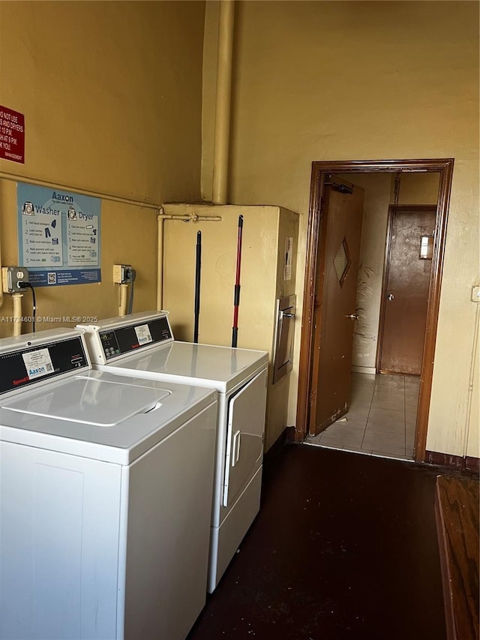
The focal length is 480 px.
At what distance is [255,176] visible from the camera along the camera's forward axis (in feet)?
11.5

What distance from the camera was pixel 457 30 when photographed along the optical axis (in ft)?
9.95

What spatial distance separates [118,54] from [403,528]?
114 inches

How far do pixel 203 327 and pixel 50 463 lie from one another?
6.12 feet

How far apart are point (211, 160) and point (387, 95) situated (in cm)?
128

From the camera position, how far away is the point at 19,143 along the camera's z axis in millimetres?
1899

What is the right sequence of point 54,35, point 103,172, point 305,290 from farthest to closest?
1. point 305,290
2. point 103,172
3. point 54,35

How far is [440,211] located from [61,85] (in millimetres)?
2355

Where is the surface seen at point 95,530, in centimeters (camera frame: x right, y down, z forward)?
(-38, 56, 127)

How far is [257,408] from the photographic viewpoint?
7.65ft

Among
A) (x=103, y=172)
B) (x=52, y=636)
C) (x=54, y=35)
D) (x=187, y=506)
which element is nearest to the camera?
(x=52, y=636)

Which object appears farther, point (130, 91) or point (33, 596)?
point (130, 91)

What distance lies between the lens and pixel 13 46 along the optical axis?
6.02 ft

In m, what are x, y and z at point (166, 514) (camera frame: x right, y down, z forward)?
(-0.23, 0.60, 1.49)

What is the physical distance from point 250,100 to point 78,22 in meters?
1.54

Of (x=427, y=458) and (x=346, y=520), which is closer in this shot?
(x=346, y=520)

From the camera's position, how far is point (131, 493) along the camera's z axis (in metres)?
1.27

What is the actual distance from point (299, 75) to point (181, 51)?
82 cm

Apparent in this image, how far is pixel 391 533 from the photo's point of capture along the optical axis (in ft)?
8.31

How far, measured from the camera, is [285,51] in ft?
11.0

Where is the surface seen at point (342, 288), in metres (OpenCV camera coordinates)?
(0.83, -0.26, 3.93)

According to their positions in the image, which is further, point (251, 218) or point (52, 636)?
point (251, 218)

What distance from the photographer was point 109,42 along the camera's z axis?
2396 millimetres
